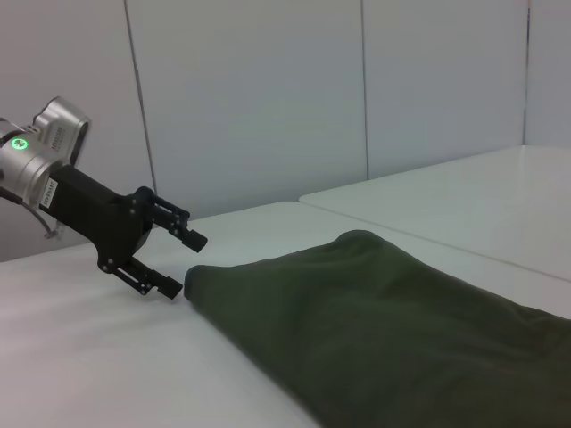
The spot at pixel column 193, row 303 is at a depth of 51.8cm.
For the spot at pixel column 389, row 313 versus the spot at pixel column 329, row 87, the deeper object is the spot at pixel column 329, row 87.
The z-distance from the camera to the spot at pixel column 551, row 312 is 43.7cm.
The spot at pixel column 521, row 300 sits 46.3cm from the camera.
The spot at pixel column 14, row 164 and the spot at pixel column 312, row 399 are 34.4cm apart.
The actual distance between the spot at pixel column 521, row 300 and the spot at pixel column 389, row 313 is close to 11.3cm.
